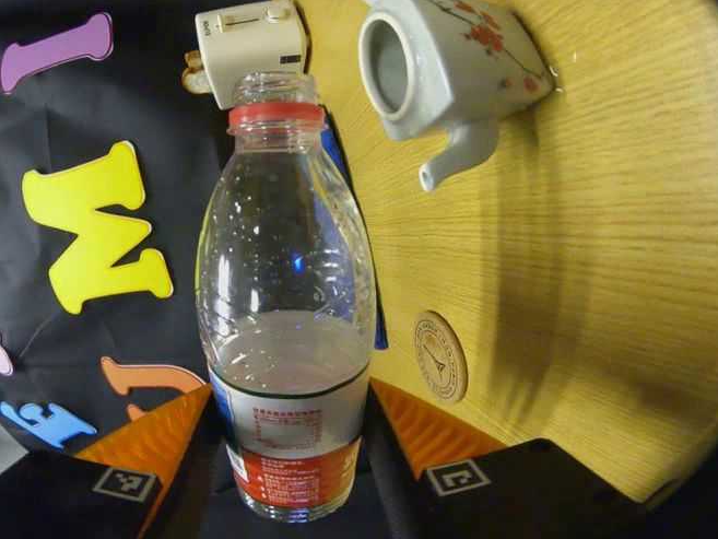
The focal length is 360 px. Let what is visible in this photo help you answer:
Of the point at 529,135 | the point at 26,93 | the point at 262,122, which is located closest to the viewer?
the point at 262,122

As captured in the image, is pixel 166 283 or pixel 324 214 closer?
pixel 324 214

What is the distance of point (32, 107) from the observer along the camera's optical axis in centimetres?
37.4

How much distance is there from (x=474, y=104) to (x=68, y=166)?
69.5 cm

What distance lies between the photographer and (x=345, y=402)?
0.103 meters

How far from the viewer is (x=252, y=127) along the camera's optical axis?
87 mm

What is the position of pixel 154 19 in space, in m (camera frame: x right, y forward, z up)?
(-0.378, 0.416, 0.563)

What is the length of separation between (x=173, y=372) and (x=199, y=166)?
481 mm

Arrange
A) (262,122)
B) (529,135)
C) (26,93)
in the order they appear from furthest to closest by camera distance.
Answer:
(26,93) → (529,135) → (262,122)

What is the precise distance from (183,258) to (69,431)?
2.507 feet

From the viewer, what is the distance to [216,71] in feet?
1.125

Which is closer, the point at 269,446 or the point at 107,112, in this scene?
the point at 269,446

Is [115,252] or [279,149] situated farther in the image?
[115,252]

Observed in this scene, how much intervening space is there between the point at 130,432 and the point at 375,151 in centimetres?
34.8

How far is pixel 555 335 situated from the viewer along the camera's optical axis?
0.168 metres

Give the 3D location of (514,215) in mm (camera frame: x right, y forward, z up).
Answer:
(91, 183, 32)

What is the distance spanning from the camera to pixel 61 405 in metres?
0.601

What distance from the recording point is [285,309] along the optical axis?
89mm

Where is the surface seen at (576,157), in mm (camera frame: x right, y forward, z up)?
(101, 126, 52)

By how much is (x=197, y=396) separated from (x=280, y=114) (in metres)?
0.117

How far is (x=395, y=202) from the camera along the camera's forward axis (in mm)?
339

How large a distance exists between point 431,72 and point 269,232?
7.9cm

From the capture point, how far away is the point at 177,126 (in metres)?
0.495
